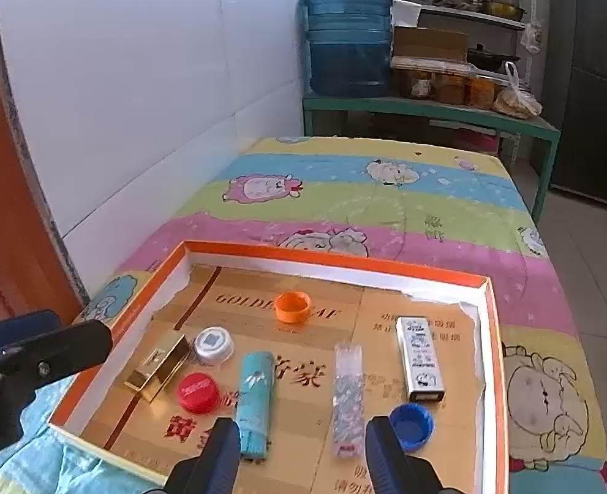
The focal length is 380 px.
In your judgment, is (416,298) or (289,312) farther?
(416,298)

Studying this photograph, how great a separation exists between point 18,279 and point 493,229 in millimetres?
533

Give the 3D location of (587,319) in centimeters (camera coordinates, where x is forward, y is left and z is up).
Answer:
(99.9, -96.5, -18.7)

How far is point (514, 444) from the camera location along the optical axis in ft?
0.668

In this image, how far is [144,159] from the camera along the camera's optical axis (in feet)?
1.479

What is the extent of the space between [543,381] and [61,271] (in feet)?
1.509

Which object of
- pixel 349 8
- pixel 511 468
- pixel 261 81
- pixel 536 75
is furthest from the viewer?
pixel 536 75

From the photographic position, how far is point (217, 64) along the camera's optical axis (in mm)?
604

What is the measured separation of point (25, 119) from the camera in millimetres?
264

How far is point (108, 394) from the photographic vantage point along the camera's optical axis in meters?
0.255

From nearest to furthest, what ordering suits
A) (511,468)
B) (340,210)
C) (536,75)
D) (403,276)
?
1. (511,468)
2. (403,276)
3. (340,210)
4. (536,75)

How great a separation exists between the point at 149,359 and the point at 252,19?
2.427 ft

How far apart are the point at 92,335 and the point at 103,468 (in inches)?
5.62

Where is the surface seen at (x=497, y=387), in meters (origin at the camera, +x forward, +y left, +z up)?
(0.216, -0.132, -0.089)

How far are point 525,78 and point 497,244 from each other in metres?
1.916

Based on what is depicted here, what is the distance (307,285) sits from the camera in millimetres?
350

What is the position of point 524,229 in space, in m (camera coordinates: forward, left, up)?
(0.444, -0.292, 0.037)

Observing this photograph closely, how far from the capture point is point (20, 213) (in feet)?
0.906

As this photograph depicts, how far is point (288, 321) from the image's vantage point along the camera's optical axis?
0.308m

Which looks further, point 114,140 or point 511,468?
point 114,140

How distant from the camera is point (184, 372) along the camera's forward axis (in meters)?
0.270

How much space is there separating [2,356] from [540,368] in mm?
346

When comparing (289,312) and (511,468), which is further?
(289,312)
